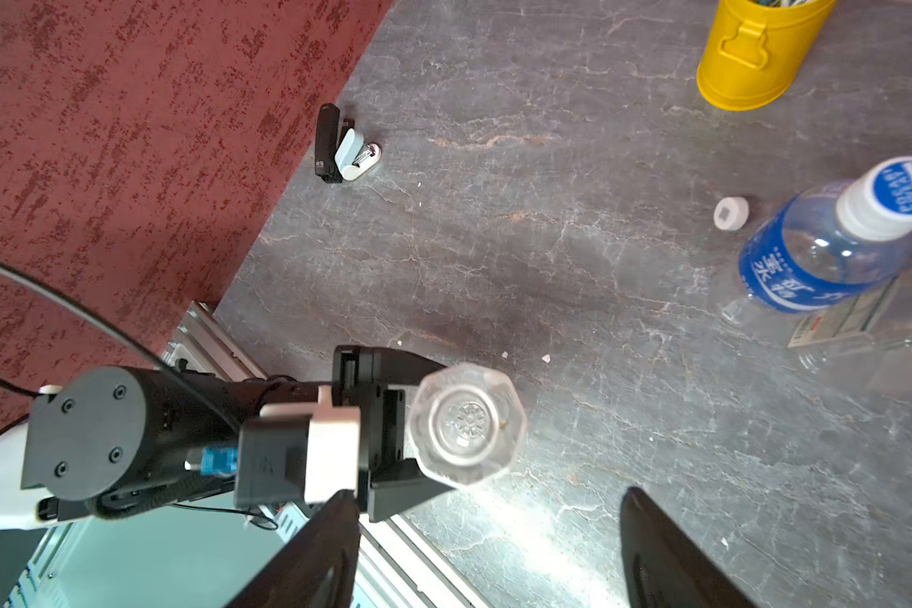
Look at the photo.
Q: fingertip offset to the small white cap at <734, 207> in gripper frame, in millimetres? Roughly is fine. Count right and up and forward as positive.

+256, +12, +312

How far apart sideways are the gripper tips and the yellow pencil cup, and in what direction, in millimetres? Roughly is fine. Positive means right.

+234

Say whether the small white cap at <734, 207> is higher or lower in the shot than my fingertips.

higher

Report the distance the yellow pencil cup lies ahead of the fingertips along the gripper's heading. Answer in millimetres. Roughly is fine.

305

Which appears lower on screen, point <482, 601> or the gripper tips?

point <482, 601>

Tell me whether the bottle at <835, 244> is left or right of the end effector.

right

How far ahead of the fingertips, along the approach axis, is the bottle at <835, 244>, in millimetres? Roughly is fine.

125

